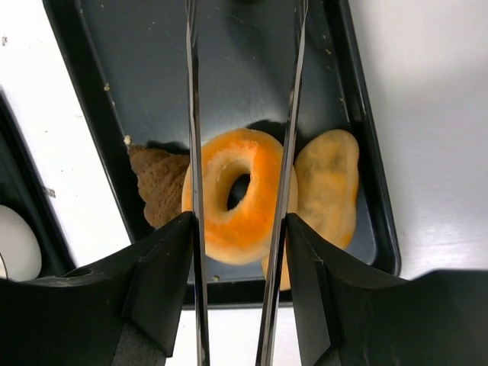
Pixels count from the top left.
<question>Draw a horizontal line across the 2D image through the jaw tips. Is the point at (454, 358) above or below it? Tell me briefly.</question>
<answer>In the 2D image, the point at (454, 358) is below the jaw tips.</answer>
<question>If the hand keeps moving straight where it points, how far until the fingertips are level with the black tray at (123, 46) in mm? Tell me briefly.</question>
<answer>Around 185 mm to go.</answer>
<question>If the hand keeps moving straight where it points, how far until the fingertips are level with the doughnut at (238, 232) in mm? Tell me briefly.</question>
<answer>Around 19 mm to go.</answer>
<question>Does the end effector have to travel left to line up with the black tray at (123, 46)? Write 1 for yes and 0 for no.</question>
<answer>1</answer>
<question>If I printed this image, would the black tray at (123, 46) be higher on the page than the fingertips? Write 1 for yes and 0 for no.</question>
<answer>1.</answer>
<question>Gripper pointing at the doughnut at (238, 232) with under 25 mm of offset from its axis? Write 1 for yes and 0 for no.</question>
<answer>0</answer>
